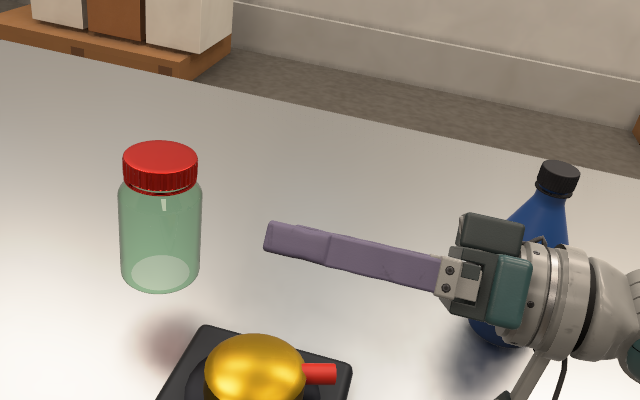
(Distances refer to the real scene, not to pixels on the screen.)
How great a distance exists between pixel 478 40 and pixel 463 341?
3426 mm

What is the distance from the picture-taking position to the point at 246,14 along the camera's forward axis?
152.65 inches

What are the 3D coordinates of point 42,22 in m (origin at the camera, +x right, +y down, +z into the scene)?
(-1.603, -1.025, 3.397)

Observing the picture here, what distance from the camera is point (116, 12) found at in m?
3.225

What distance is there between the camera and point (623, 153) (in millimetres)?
3333

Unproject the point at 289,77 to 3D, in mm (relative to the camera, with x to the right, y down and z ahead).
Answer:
(-189, -760, 3649)

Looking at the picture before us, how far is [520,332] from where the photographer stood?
338 millimetres

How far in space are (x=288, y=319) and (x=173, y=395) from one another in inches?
5.66

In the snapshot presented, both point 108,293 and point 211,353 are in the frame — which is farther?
point 108,293

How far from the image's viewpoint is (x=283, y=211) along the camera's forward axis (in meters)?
0.719

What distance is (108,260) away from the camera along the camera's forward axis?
594 mm

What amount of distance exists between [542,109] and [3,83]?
342.0 centimetres

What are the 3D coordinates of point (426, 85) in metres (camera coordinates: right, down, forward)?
(0.694, -0.746, 3.831)

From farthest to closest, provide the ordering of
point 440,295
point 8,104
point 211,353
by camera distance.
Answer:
point 8,104 > point 211,353 > point 440,295

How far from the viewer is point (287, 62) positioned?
3.894 metres

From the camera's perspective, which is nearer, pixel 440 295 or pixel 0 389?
pixel 440 295

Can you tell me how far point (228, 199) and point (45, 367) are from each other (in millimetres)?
307

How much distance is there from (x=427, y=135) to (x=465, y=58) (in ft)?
9.561

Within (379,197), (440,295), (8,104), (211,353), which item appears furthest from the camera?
(8,104)

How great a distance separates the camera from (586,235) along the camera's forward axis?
30.34 inches

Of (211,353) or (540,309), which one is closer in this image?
(540,309)

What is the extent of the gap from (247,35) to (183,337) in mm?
3656

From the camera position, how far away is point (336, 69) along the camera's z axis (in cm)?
391.0
